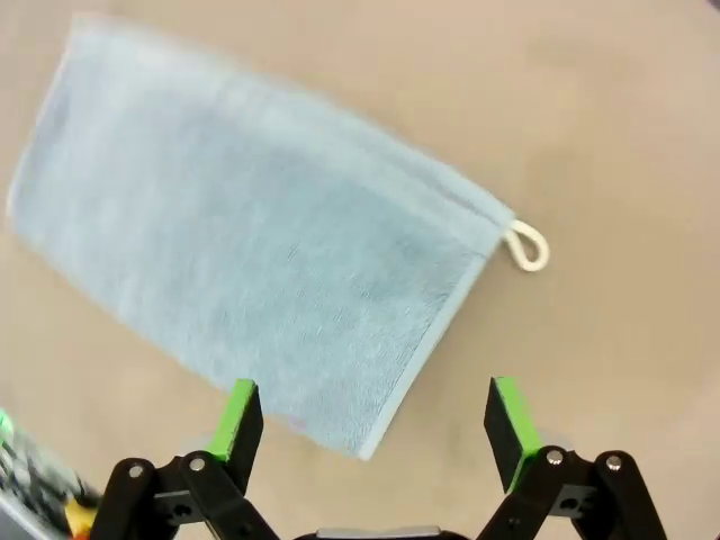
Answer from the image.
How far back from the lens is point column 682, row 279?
roughly 20.4 cm
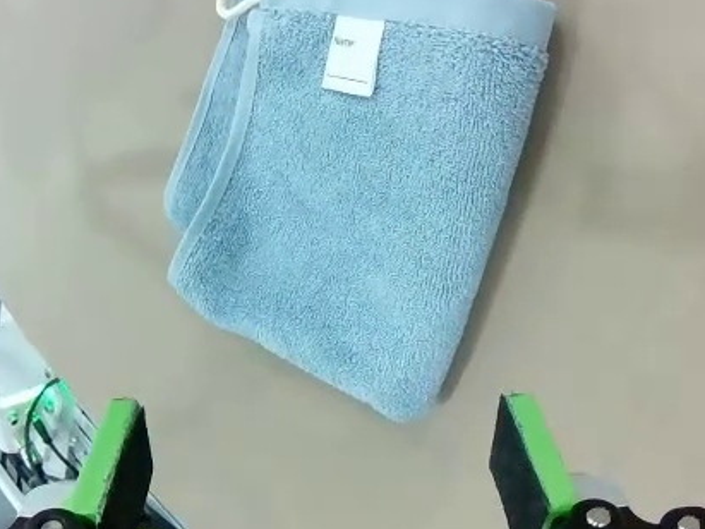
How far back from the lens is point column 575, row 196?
roughly 23.4 cm
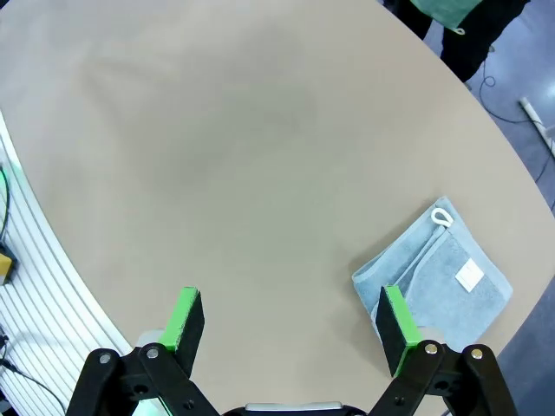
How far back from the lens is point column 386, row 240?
roughly 37.4 cm
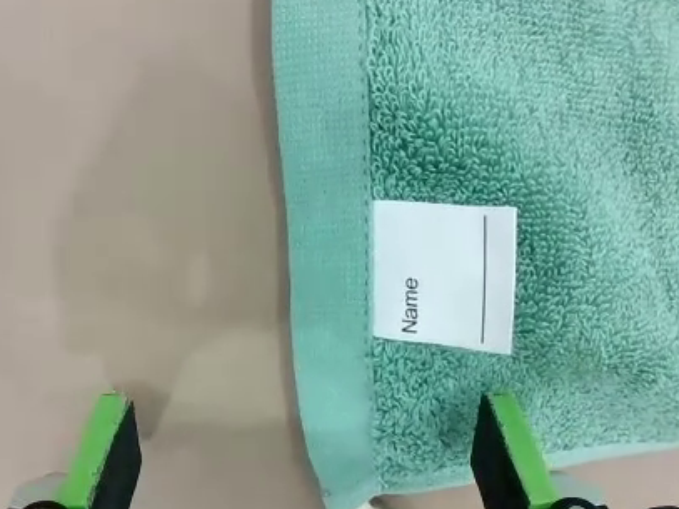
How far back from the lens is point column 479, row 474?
roughly 13.0 cm
